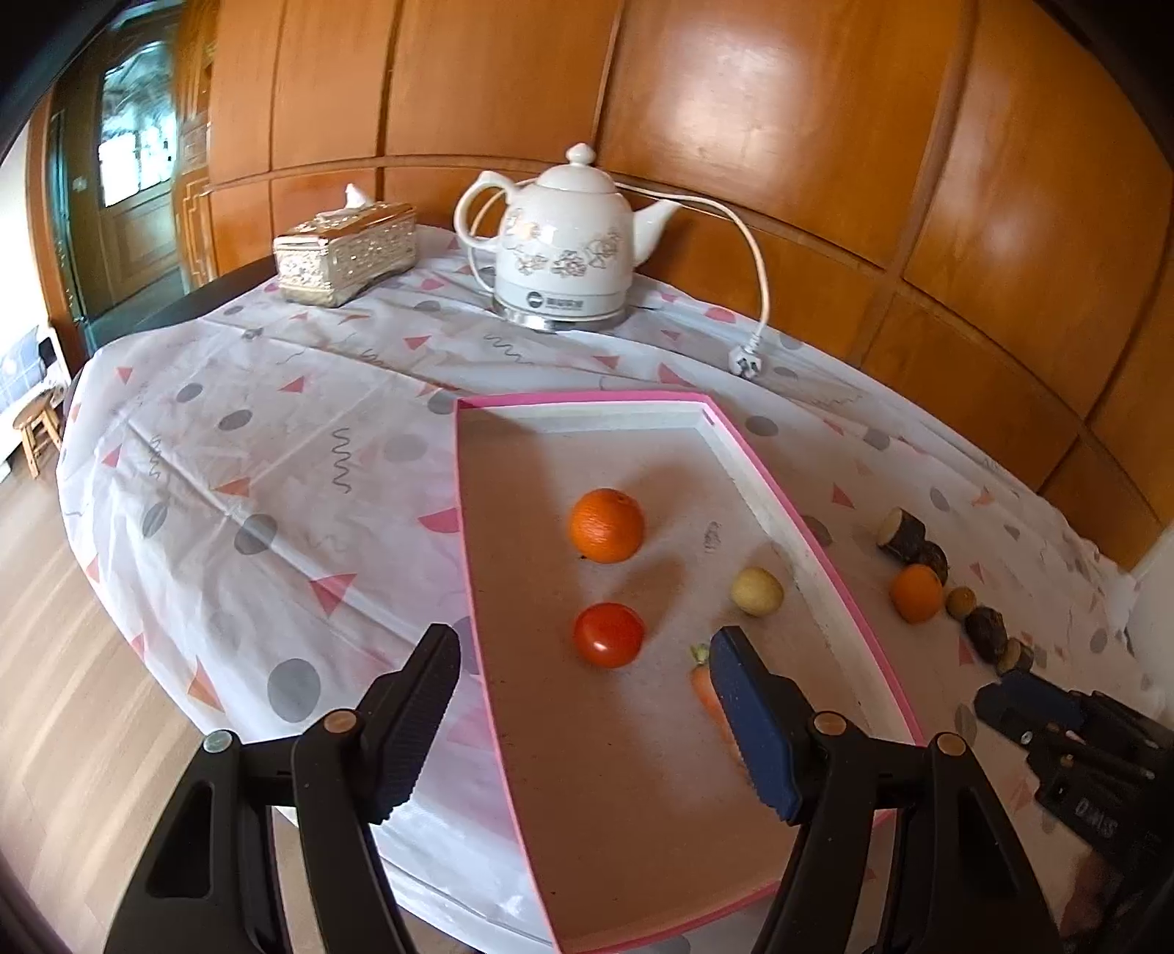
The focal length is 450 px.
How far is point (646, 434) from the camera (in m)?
0.318
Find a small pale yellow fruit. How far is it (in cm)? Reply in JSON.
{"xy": [758, 590], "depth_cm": 21.3}
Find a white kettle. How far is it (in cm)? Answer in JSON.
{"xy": [560, 238], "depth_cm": 36.1}
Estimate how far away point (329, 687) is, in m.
0.165
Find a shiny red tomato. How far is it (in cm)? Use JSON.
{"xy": [610, 634], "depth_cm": 18.2}
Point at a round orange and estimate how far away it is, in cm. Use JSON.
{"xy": [607, 525], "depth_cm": 21.2}
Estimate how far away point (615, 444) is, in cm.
30.5
